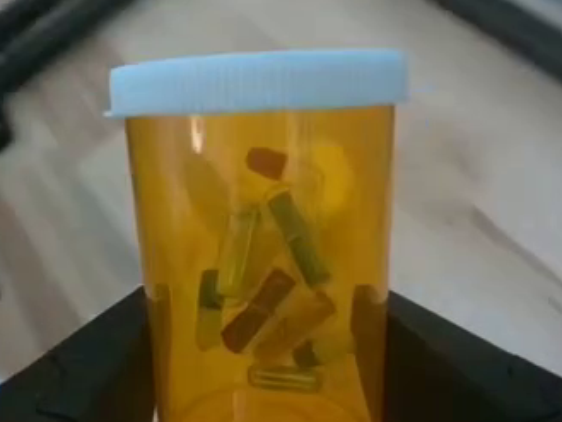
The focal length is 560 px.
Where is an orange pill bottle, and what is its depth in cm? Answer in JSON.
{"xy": [258, 277], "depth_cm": 7.8}
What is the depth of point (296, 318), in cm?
7.9
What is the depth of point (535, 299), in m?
0.29
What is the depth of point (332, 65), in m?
0.07
